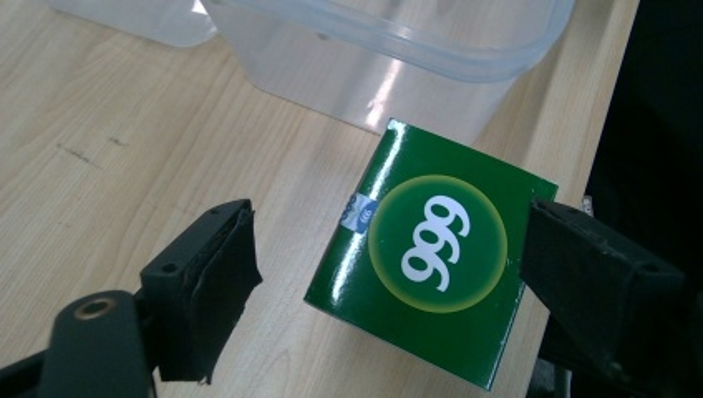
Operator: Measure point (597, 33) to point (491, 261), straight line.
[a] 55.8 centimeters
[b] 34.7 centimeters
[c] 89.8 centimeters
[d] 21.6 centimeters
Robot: d
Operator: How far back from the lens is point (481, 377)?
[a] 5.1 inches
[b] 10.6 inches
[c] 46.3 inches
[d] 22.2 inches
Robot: a
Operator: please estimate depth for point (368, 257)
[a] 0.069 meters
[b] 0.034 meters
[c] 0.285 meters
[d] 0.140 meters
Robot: d
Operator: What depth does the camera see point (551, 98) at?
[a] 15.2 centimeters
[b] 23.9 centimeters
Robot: b
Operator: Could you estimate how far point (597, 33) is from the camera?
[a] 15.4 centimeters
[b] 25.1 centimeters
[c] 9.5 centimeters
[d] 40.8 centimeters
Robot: b
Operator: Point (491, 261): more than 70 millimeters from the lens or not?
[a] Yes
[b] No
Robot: a
